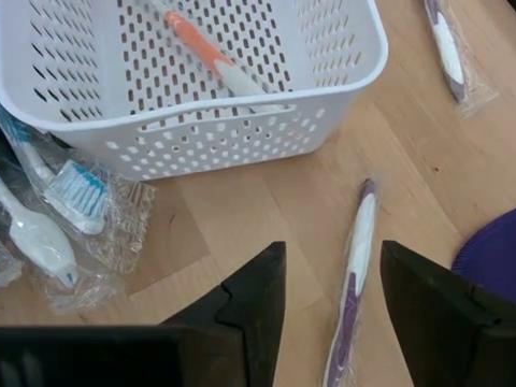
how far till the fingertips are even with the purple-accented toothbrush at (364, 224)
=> 3.6 in
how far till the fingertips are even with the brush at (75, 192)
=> 0.6 in
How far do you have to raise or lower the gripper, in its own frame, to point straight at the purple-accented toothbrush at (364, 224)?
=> 1.3 in down
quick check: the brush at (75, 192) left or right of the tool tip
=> Left
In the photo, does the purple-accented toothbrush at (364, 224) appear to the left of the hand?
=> No
